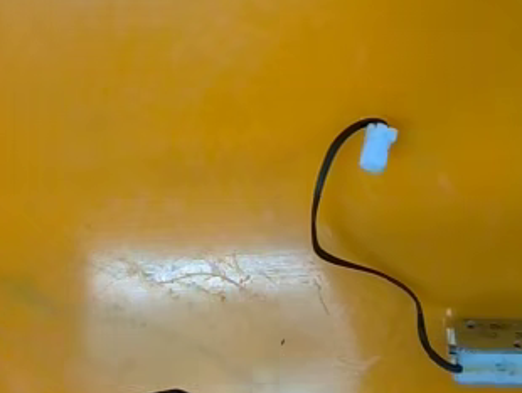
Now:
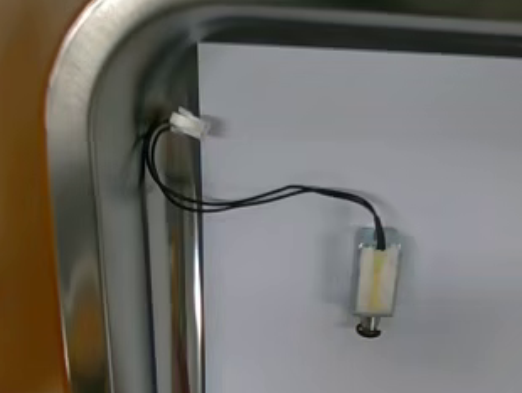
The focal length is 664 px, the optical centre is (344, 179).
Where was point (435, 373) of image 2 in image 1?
out of view
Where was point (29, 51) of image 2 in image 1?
out of view
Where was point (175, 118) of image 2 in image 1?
out of view
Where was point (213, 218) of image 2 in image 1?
out of view
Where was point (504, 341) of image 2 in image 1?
out of view
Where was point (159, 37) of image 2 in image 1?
out of view
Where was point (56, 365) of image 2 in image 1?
out of view
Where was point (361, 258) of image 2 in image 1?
out of view
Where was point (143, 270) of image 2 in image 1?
out of view
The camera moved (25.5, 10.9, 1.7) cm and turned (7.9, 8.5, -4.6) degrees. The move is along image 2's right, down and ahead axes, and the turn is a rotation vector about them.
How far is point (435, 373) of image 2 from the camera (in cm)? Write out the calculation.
Match in image 1: out of view, so can't triangulate
Estimated depth: about 19.0 cm
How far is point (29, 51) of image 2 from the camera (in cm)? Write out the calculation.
Match in image 1: out of view, so can't triangulate
Estimated depth: about 15.6 cm
